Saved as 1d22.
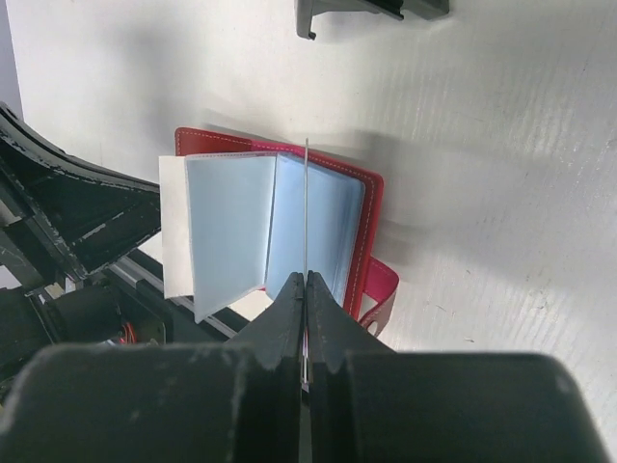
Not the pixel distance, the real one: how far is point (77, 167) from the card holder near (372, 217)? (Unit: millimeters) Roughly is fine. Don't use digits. One hundred seventy-one millimetres.
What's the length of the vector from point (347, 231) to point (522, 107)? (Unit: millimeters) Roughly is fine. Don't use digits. Ninety-six millimetres.
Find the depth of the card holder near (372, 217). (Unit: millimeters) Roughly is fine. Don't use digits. One hundred ninety-one millimetres.
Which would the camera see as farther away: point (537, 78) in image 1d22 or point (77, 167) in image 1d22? Point (77, 167) in image 1d22.
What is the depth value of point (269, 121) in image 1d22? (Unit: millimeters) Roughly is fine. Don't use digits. Two hundred thirty-eight millimetres.
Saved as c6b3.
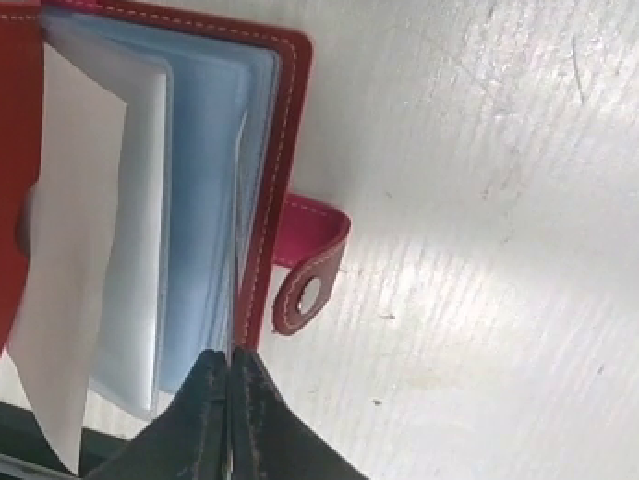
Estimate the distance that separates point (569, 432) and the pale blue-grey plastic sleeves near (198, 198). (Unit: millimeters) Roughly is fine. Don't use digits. One hundred thirty-eight millimetres.
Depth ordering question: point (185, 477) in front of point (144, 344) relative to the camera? Yes.
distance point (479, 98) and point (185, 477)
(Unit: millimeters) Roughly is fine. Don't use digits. One hundred forty-nine millimetres.
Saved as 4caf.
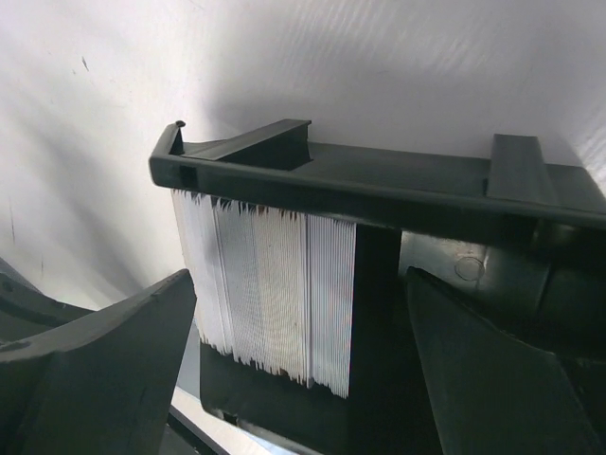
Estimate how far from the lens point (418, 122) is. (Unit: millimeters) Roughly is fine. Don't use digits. One hundred forty-four millimetres.
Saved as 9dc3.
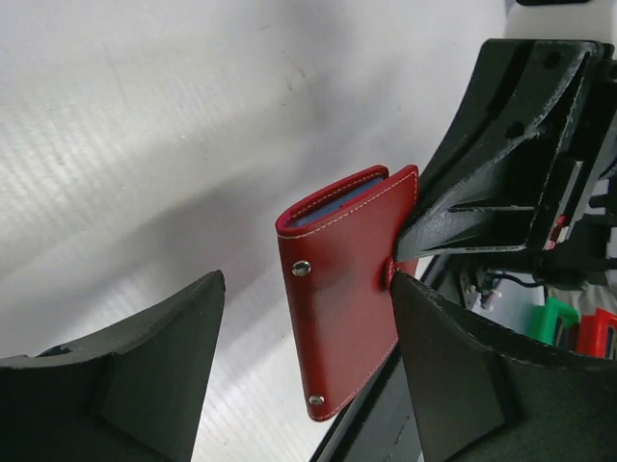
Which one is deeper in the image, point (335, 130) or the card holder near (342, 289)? Point (335, 130).
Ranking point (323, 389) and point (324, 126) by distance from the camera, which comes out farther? Point (324, 126).
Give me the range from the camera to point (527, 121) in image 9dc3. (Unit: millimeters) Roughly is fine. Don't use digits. One hundred sixty-nine millimetres.
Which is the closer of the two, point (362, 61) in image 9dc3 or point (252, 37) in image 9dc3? Point (252, 37) in image 9dc3.
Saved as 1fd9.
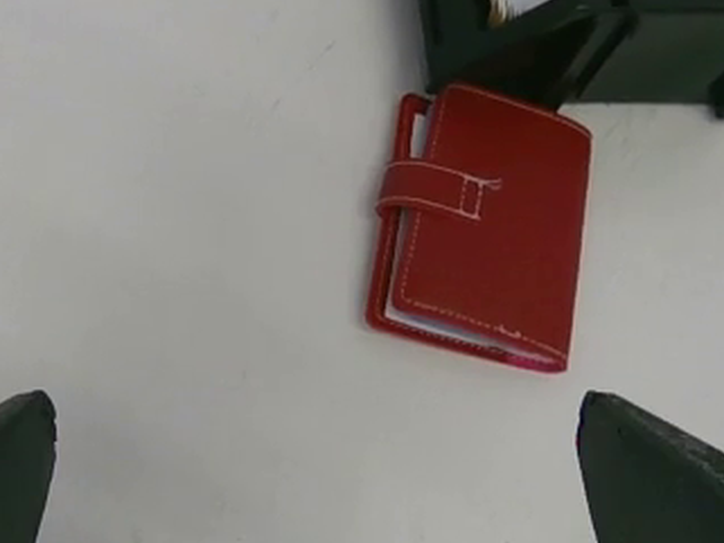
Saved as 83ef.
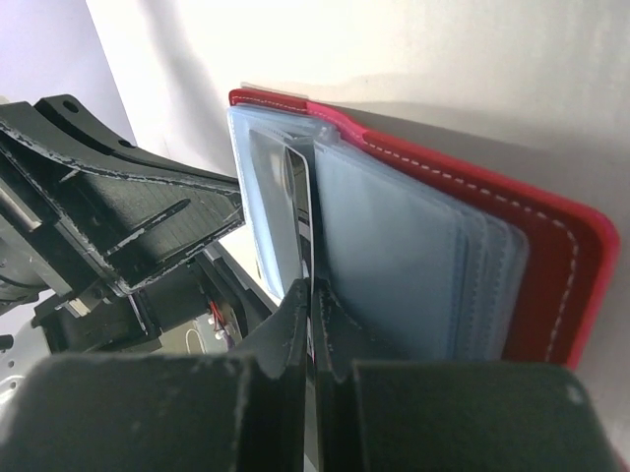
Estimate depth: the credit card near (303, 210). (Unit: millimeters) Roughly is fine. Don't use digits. One hundred thirty-five millimetres.
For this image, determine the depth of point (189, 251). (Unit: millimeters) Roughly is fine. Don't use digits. One hundred ninety millimetres.
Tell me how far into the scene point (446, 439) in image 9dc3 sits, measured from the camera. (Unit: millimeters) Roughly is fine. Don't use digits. Ninety-two millimetres.
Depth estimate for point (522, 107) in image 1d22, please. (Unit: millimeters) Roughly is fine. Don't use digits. One hundred fifty-six millimetres.
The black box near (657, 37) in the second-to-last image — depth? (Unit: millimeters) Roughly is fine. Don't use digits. Three hundred thirty-seven millimetres.
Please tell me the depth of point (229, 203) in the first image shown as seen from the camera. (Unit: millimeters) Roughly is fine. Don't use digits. Two hundred four millimetres.
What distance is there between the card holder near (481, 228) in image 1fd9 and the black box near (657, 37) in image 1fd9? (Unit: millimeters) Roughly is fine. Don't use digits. Ninety-five millimetres.
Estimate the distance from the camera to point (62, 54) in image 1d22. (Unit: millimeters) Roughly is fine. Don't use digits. Three hundred eighty millimetres.
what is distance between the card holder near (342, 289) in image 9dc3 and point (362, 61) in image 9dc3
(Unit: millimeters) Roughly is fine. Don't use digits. One hundred ninety-four millimetres.
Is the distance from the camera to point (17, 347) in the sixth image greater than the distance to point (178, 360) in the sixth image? Yes.
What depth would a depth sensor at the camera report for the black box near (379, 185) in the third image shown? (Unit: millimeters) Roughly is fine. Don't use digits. Eighty-seven millimetres.
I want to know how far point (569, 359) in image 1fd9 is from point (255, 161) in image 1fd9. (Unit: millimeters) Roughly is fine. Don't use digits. One hundred forty-three millimetres.
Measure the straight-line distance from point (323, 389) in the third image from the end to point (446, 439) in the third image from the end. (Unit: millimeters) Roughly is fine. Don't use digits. Eighty-three millimetres.
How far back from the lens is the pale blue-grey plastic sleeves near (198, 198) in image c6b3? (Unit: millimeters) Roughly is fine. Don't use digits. One hundred eighty-three millimetres.
